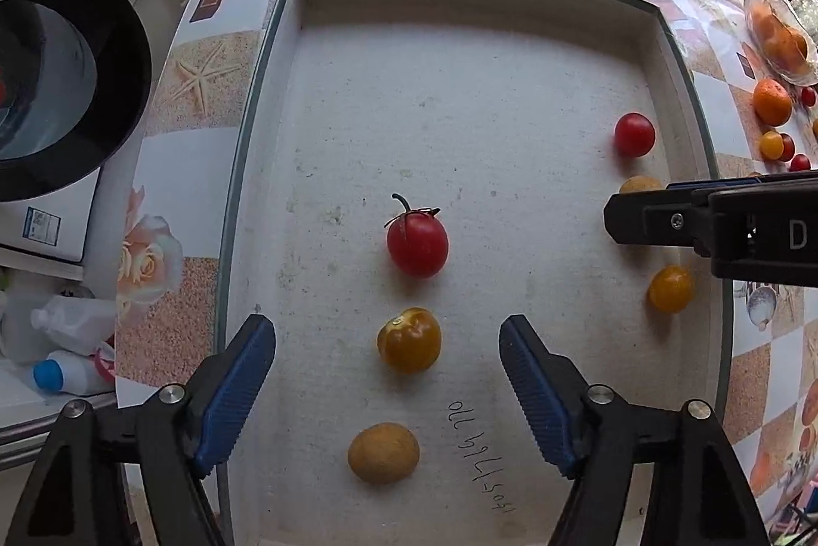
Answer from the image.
3D distance between the glossy yellow tomato at (411, 337) and the red cherry tomato at (417, 243) (cm) = 3.3
breadth of the glossy yellow tomato at (411, 337) (cm) = 2.4
